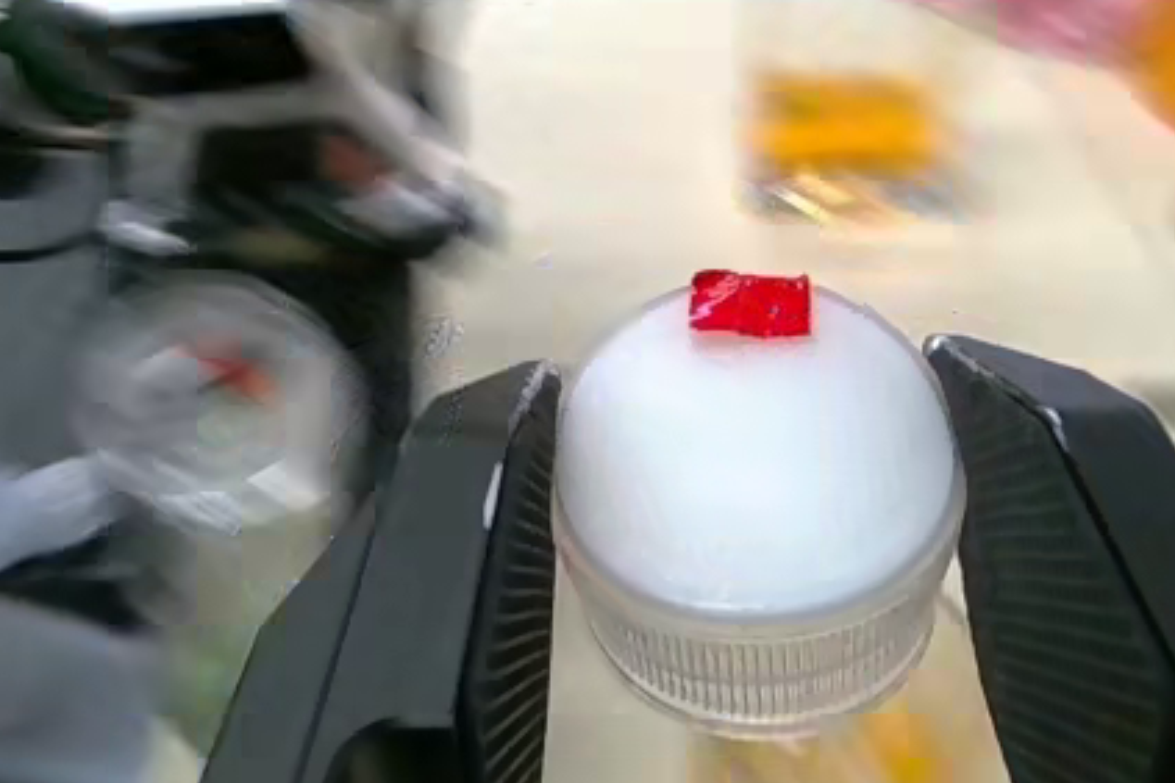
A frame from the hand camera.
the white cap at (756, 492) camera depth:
9 cm
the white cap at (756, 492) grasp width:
3 cm
